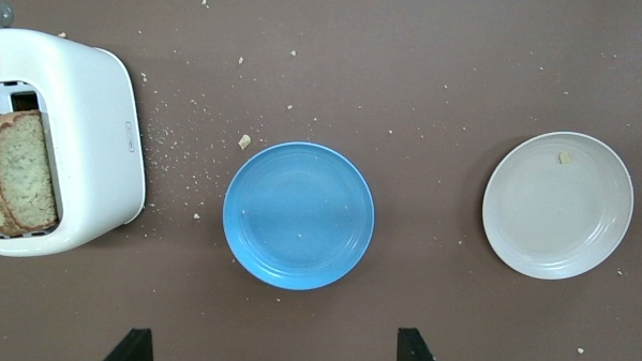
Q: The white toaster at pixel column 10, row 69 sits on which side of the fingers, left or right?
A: Left
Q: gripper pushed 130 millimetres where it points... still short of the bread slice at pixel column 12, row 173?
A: Yep
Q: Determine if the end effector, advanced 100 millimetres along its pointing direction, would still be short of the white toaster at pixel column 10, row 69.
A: Yep
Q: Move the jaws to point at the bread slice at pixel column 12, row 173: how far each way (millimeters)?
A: 242 millimetres left, then 51 millimetres up
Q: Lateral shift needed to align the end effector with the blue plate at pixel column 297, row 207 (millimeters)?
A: 3 millimetres right
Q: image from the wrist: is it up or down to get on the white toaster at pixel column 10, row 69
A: Up
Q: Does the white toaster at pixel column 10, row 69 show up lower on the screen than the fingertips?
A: Nope
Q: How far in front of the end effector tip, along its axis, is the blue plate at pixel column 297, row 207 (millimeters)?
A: 396 millimetres
